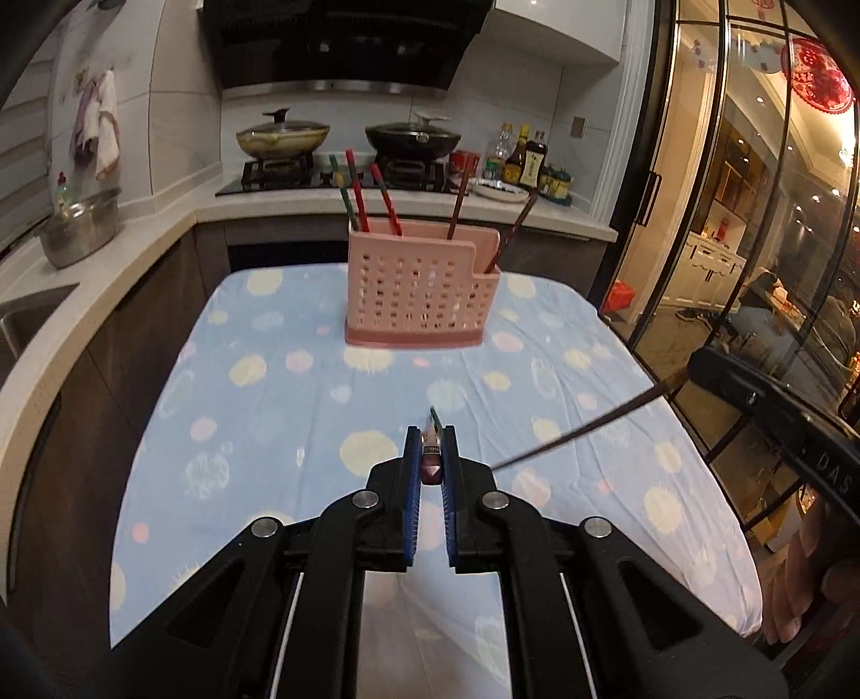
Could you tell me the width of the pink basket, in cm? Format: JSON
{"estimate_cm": 17.9}
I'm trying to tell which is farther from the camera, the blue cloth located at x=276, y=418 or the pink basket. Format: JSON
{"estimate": "pink basket"}
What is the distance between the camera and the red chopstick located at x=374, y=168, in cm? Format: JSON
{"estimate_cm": 34.3}
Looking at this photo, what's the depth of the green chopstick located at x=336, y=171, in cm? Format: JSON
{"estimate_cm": 31.8}
